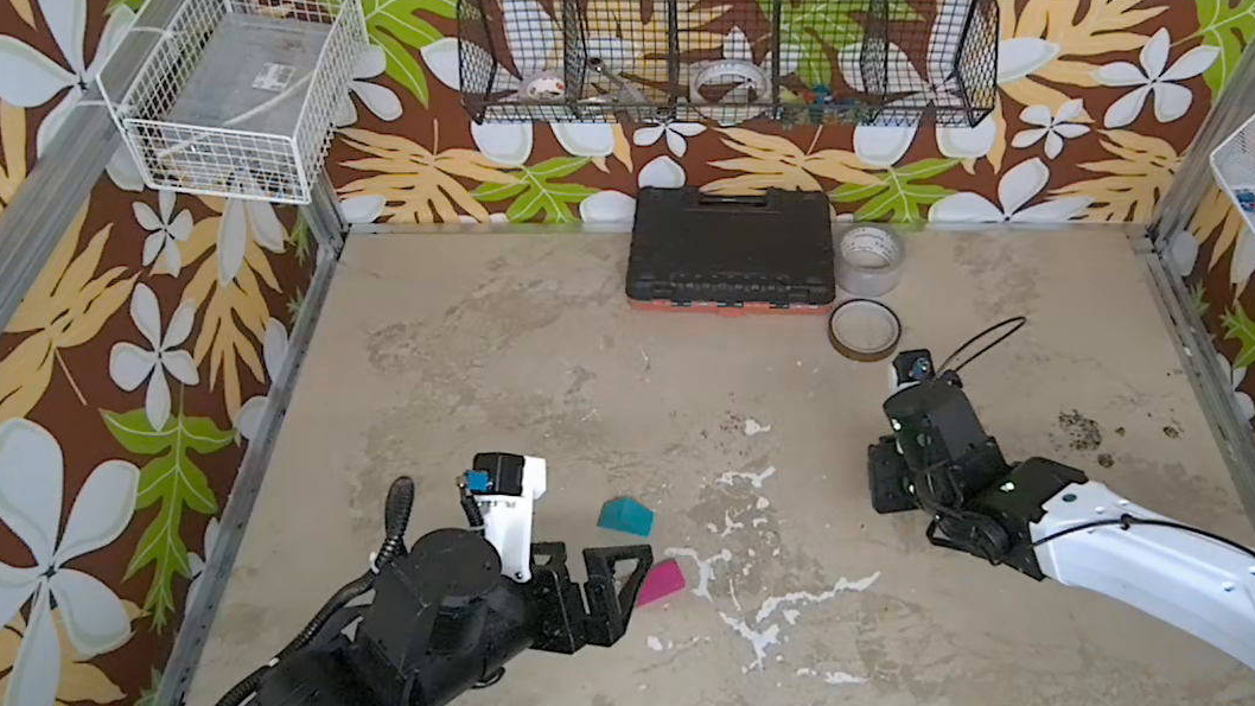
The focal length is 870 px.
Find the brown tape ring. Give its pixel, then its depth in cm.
(860, 330), 110.6 cm
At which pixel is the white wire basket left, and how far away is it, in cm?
(235, 82), 87.1 cm
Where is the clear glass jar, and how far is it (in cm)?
(867, 256), 118.7 cm
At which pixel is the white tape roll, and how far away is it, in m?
(725, 82), 1.007 m
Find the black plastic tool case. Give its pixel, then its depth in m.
(687, 248), 1.155 m
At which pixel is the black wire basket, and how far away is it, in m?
(577, 29), 0.988 m
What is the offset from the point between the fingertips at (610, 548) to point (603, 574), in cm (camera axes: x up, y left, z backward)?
0.8, -0.6, 9.8
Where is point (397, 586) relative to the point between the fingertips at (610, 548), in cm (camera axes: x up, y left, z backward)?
3.5, 9.9, 21.3
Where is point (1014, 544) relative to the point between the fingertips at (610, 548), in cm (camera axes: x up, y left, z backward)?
2.7, -30.1, 8.8
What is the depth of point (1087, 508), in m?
0.598
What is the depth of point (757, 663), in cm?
85.8
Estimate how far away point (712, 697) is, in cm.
83.8
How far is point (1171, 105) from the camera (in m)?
1.107
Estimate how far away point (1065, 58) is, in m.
1.057
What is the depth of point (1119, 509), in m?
0.589
